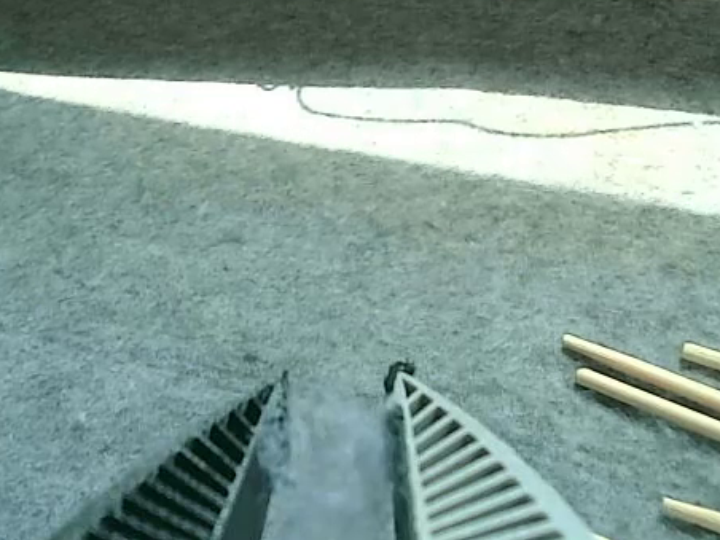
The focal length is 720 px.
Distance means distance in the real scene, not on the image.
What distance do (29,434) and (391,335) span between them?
131 millimetres

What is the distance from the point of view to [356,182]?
323 mm

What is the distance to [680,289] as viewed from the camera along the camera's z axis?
0.871 feet

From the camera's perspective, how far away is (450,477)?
10.6 cm

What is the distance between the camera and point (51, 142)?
367 millimetres

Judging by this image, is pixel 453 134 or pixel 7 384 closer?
pixel 7 384

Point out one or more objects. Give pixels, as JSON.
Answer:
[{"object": "thin cord", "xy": [520, 134]}]

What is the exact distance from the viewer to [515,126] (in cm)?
34.2

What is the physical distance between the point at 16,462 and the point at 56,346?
0.164ft

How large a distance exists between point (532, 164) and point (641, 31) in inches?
5.02

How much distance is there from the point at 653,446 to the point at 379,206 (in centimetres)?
14.3

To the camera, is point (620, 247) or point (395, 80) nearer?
point (620, 247)

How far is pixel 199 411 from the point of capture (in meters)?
0.243

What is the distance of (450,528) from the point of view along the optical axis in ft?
0.313

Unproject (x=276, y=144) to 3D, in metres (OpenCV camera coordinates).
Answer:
(-0.041, -0.061, 0.349)

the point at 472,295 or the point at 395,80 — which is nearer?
the point at 472,295

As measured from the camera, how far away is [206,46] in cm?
42.2

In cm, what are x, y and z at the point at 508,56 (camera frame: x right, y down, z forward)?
(7.8, -11.2, 38.5)
